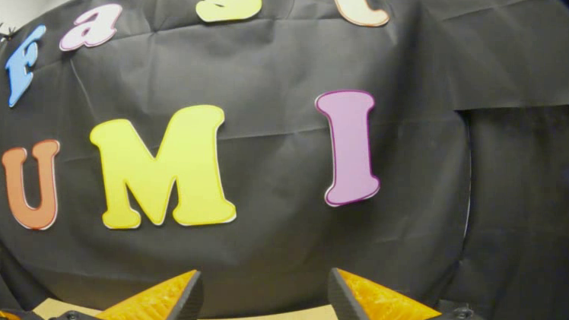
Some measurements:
Give me the depth of the black cloth wall at (264, 260). Use centimeters. Tell me briefly.
Depth: 63.0 cm.
What depth does the camera see point (68, 252) at, in centimeters? Tell me briefly.
The depth is 54.0 cm.
the depth at point (262, 93), in centimeters? Tell me briefly.
Point (262, 93) sits about 63.3 cm away.
